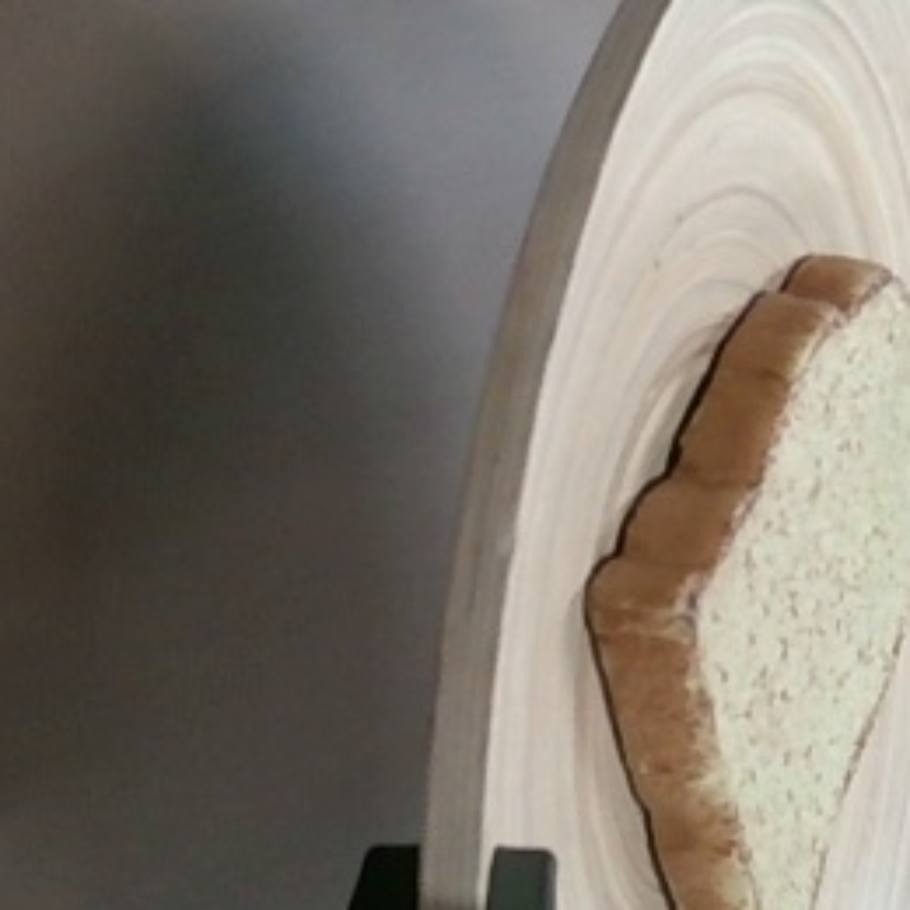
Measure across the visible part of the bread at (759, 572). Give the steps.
Actual size: about 11.4 cm
Endpoints: (662, 870), (860, 265)
Size in the image = sqrt((860 - 662)^2 + (870 - 265)^2) = 637 px
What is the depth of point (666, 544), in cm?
20.7
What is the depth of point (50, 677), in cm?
25.0
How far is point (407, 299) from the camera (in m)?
0.35
